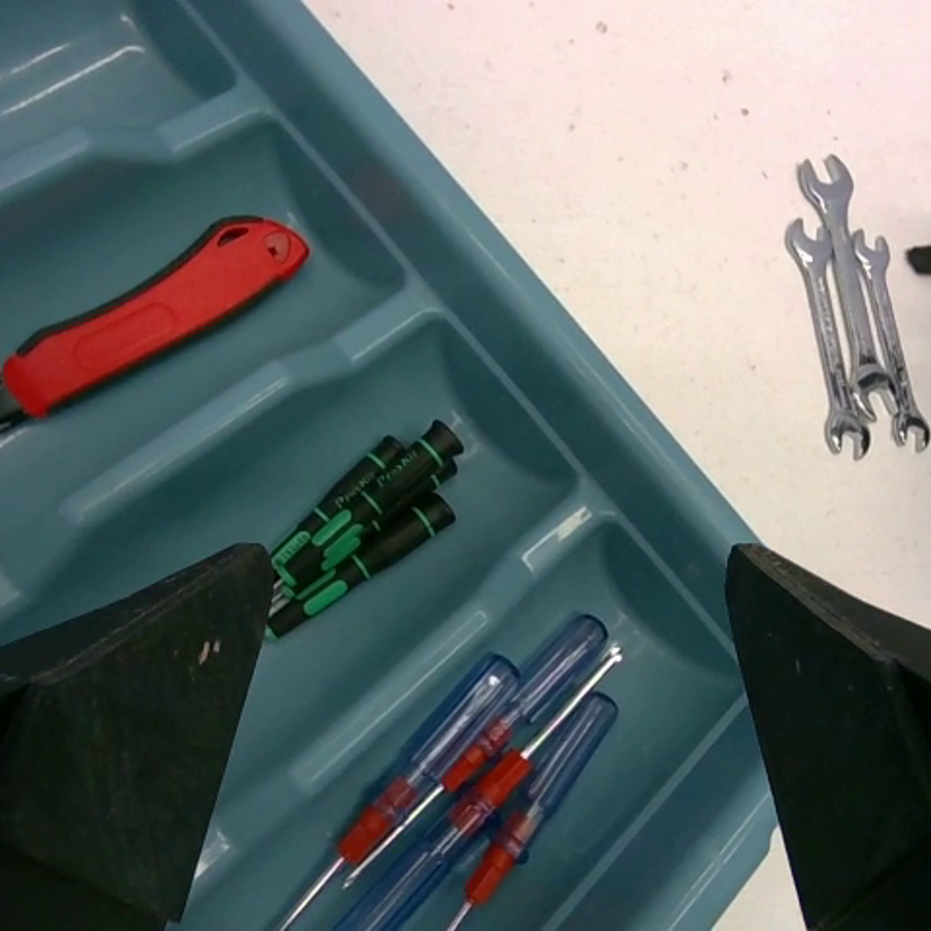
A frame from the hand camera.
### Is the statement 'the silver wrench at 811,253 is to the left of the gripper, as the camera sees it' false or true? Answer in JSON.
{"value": "false"}

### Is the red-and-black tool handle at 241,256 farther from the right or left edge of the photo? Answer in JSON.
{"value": "right"}

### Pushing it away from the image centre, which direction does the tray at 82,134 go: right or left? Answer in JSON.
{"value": "left"}

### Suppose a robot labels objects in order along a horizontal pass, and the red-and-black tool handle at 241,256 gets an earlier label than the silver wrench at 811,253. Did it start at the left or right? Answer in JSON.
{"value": "left"}

